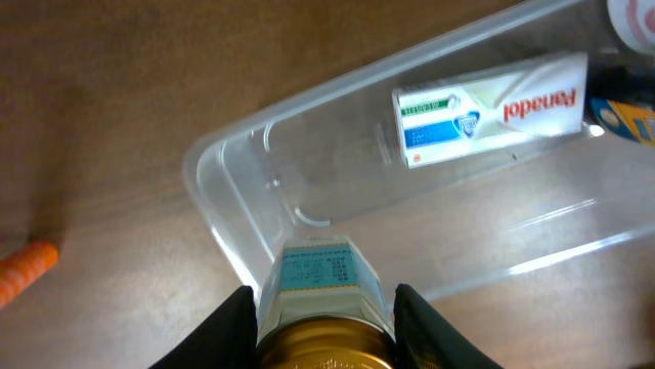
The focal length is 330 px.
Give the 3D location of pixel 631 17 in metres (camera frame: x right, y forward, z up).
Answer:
(0.192, 0.209, 0.106)

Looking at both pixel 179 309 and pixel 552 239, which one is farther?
pixel 179 309

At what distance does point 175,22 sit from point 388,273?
263mm

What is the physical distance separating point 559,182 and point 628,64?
0.10 m

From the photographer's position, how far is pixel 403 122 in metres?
0.22

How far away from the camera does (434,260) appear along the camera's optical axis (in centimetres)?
30.1

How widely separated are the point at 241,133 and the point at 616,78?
270 millimetres

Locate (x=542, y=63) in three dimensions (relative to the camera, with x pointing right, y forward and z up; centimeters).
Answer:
(13.8, 21.3, 7.9)

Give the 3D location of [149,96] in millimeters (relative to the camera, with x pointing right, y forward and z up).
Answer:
(-132, 244, 65)

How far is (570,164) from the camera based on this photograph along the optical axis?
0.27 m

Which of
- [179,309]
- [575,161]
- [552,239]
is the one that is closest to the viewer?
[575,161]

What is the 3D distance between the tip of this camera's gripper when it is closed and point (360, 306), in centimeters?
1.5

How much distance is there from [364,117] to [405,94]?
0.04m

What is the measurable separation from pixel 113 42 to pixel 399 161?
225mm

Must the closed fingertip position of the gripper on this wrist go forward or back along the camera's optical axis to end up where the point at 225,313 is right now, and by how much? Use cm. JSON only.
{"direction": "back", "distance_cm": 2.0}

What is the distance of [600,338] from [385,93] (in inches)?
13.54

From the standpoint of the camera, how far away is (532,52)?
0.764 ft

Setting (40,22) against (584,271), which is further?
(584,271)

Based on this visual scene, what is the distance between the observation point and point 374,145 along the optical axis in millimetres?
259

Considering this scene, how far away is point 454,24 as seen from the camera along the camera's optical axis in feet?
0.74

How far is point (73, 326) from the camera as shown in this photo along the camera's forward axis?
1.077 ft

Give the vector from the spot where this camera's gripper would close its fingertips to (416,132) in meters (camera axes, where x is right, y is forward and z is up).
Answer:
(0.060, 0.129, 0.069)

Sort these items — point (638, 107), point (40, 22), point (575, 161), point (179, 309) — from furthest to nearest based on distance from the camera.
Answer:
point (179, 309)
point (575, 161)
point (40, 22)
point (638, 107)

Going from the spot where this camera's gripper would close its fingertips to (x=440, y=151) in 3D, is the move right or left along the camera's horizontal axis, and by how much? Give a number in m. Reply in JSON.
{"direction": "right", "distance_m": 0.078}

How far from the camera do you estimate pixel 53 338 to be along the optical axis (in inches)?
13.14

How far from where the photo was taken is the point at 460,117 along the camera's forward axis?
0.22 metres

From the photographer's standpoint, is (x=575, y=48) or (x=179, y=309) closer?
(x=575, y=48)
